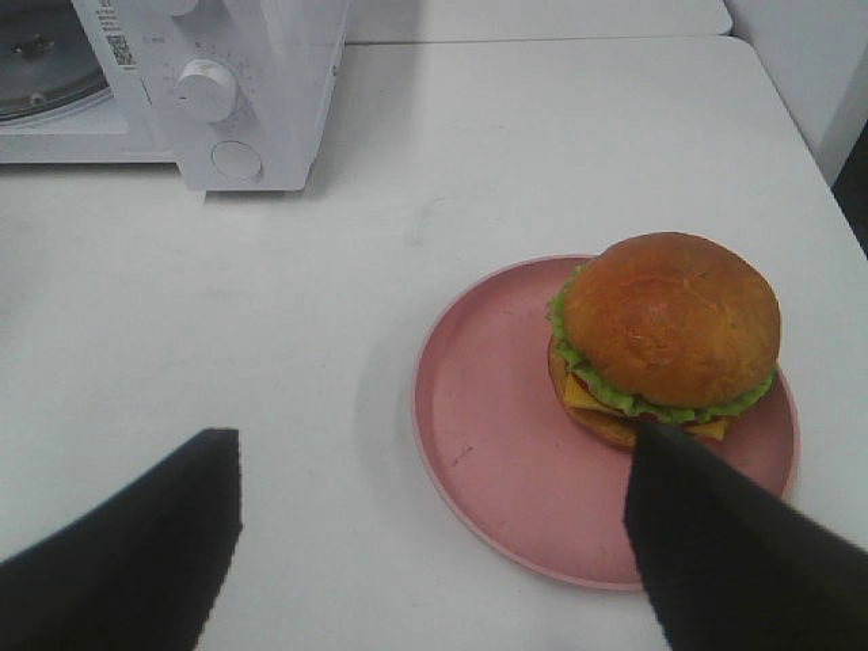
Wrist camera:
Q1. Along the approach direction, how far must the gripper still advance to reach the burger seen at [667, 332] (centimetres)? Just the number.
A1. 19.2

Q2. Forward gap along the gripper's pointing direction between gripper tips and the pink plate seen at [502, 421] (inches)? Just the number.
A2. 9.5

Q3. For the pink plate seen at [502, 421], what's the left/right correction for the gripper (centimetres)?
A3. 4.5 right

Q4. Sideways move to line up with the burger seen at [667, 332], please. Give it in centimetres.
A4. 11.5 right

